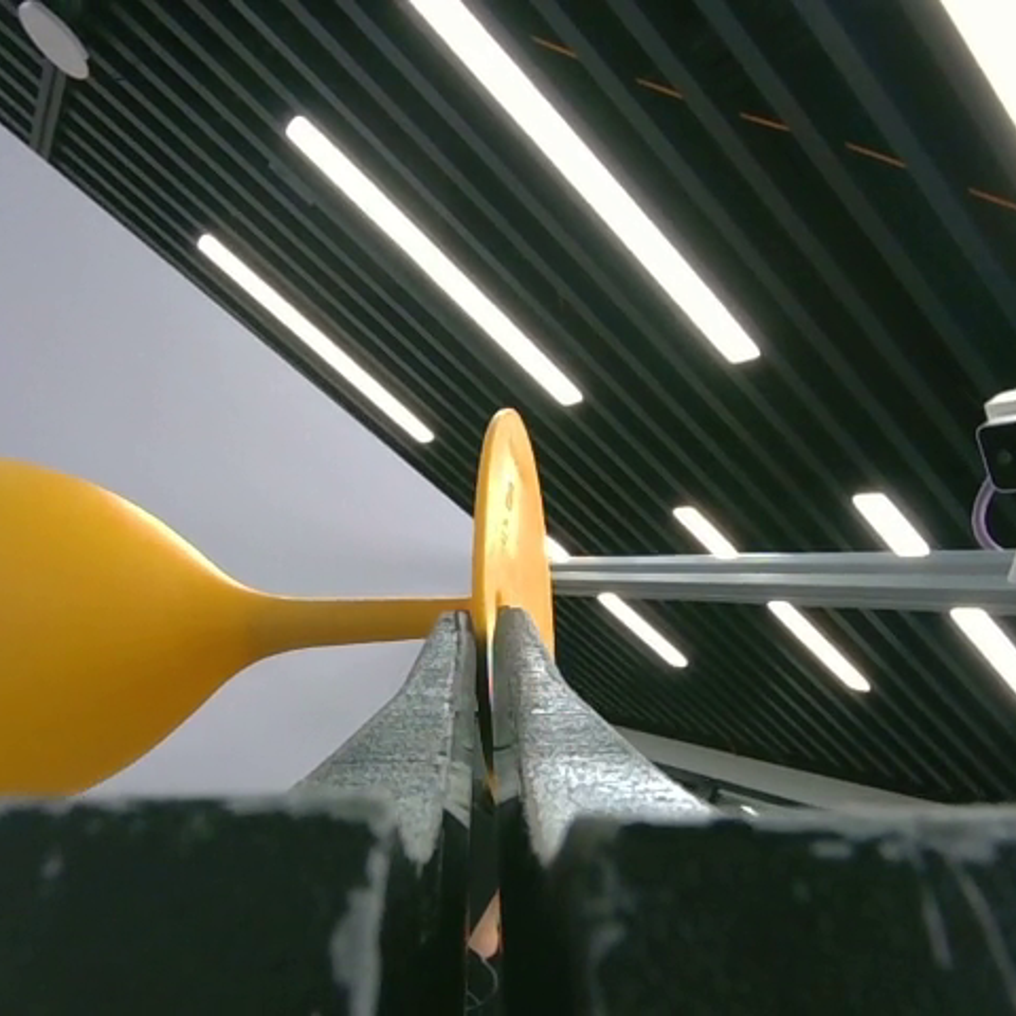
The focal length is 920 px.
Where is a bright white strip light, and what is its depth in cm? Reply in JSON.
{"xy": [312, 142], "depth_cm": 262.4}
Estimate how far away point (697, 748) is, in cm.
438.9
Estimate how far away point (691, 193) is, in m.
2.072
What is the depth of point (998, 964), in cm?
3.1
